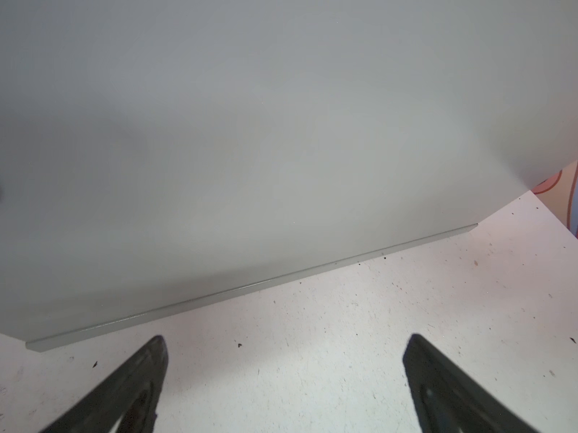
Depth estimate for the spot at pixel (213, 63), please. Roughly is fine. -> 65 mm
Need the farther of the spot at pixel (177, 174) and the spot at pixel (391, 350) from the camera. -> the spot at pixel (391, 350)
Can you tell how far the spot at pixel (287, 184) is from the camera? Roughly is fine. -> 120 mm
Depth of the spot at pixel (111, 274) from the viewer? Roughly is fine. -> 132 mm
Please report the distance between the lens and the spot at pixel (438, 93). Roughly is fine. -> 104 mm
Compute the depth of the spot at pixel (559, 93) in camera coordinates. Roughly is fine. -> 138 mm
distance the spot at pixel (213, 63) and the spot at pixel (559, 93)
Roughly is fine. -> 189 mm
